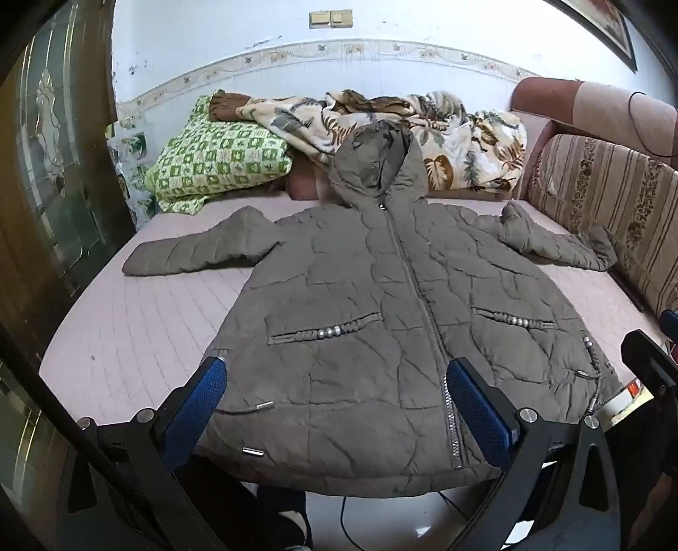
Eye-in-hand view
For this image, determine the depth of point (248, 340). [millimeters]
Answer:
289 millimeters
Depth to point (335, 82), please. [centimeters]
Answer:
80.1 centimeters
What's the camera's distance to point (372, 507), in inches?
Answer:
7.2 inches
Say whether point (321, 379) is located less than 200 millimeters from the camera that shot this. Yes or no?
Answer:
no
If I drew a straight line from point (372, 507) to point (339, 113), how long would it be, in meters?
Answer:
0.954 meters
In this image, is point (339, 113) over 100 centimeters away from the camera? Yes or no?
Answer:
no
